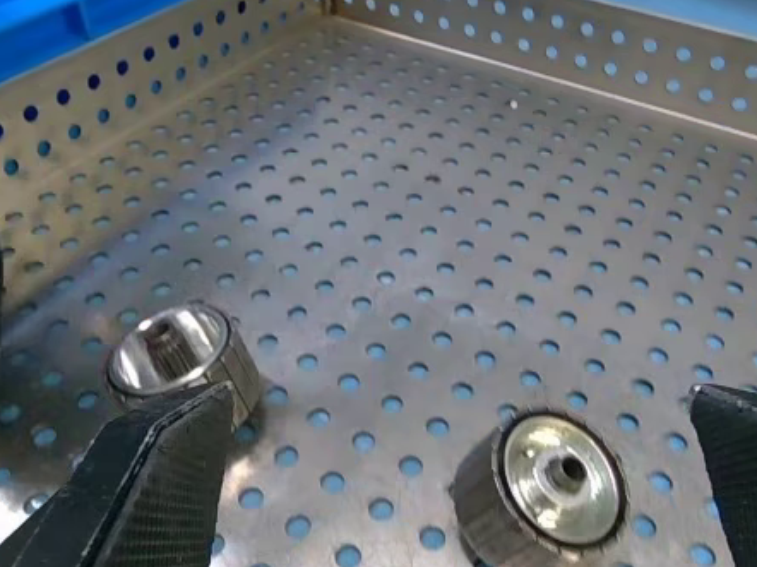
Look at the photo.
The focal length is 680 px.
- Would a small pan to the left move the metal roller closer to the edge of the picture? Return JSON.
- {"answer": "yes"}
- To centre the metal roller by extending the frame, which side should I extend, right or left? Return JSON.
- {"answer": "right"}
